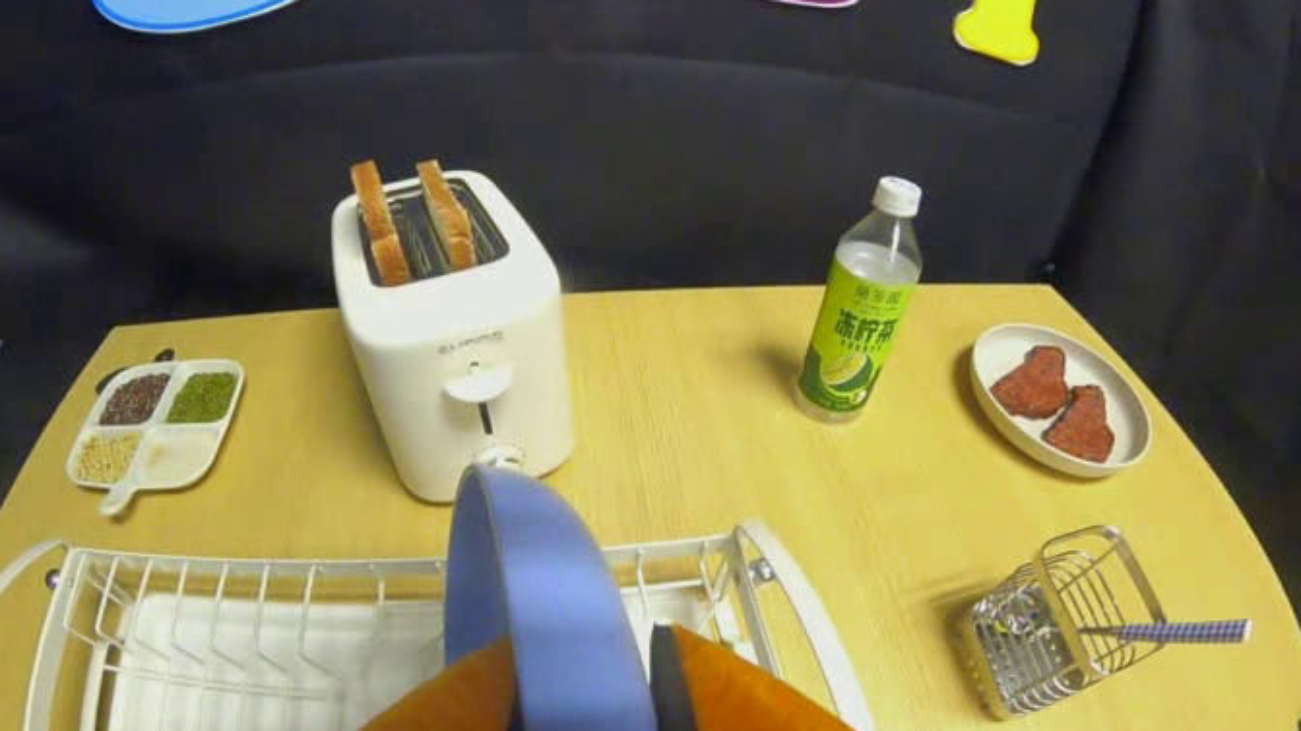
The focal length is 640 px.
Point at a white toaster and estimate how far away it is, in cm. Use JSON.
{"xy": [456, 332], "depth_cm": 32.2}
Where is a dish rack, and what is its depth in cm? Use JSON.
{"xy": [214, 662], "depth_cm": 28.9}
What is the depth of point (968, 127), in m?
0.632
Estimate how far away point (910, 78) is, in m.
0.569
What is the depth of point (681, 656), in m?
0.123
